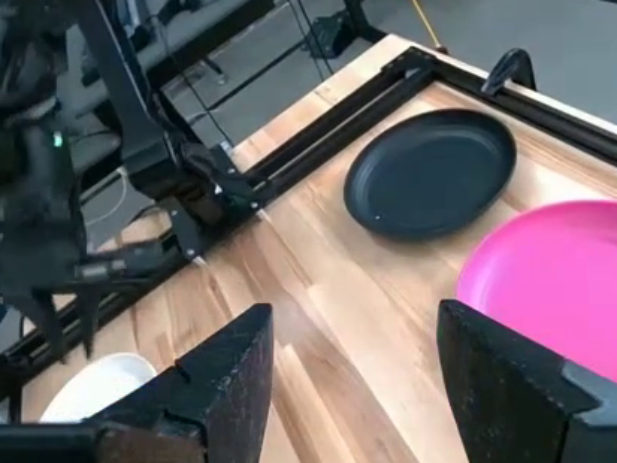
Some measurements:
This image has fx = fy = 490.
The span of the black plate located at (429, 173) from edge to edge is 19.7 cm.
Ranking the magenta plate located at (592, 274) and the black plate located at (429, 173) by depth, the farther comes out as the black plate.
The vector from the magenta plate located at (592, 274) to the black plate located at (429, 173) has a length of 21.5 cm.
